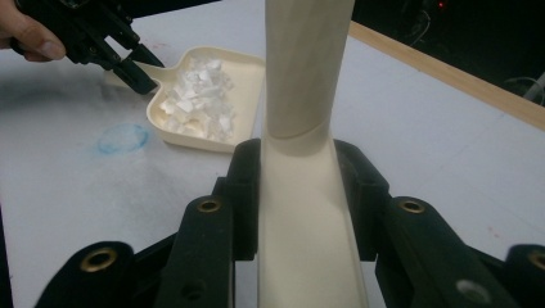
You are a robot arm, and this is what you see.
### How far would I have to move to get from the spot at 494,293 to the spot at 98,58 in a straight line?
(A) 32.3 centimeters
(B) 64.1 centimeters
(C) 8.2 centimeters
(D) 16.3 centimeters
A

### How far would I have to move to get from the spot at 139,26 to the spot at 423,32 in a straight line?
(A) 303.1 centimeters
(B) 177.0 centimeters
B

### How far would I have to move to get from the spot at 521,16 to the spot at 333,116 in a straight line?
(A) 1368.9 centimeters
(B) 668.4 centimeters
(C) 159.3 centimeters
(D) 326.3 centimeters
C

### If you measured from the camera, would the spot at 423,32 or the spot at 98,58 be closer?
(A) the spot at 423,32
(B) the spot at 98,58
B

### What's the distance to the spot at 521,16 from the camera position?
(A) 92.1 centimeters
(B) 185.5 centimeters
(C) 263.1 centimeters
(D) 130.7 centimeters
D

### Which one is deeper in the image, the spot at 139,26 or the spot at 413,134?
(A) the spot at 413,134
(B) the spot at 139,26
B

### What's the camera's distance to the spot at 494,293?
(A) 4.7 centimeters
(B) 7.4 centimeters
A

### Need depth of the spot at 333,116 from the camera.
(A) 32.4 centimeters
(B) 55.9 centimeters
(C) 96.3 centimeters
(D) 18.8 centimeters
A

